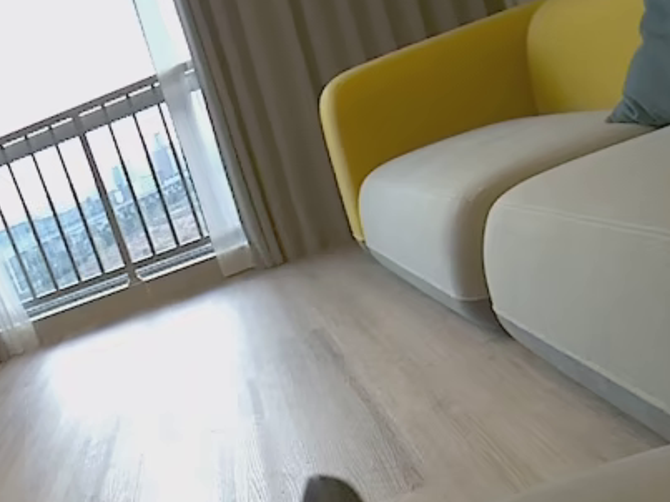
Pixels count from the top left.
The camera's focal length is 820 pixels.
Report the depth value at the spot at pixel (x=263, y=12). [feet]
10.7 feet.

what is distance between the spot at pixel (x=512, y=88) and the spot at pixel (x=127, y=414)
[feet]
4.8 feet.

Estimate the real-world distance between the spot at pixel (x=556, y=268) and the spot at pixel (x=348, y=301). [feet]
3.7 feet.

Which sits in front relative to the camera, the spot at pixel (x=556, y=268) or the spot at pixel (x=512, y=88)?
The spot at pixel (x=556, y=268).

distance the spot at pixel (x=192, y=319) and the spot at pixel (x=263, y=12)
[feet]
4.0 feet.

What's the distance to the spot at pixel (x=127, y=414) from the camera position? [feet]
6.7 feet.

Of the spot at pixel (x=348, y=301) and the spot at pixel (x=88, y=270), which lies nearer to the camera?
The spot at pixel (x=348, y=301).

